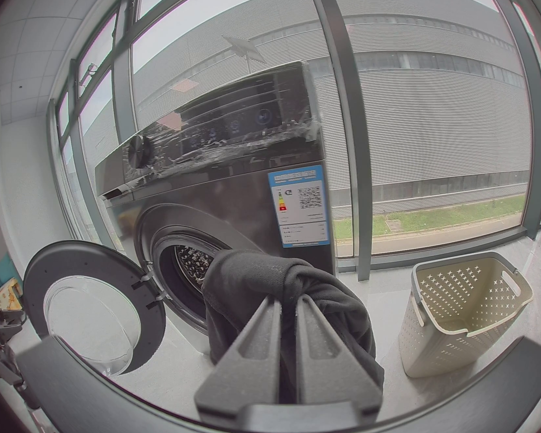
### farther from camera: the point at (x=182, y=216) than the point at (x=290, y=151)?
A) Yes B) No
A)

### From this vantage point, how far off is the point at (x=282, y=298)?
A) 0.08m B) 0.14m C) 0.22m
A)

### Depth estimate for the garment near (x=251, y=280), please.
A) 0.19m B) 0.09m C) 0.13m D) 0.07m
B)

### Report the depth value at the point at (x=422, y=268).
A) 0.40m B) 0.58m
A)

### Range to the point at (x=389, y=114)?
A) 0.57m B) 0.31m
A)

